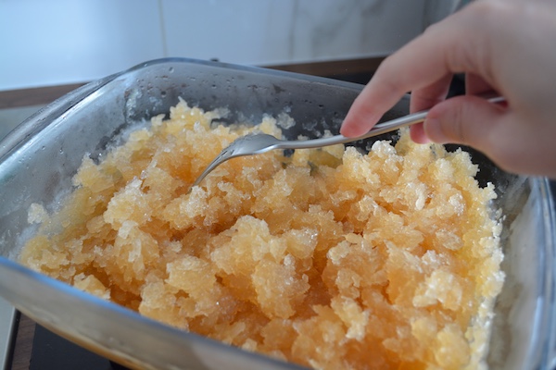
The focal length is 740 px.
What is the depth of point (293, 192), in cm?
39.7
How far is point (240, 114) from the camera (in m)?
0.458
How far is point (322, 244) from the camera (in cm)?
36.7
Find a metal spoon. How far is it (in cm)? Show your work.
Location: (275, 143)
Edges: (192, 185), (503, 99)
Apparent size = sqrt((503 - 192)^2 + (185 - 99)^2) = 323 px
Real size: about 17.0 cm
Distance = focal length * real size / apparent size = 740 * 17.0 / 323 = 38.9 cm
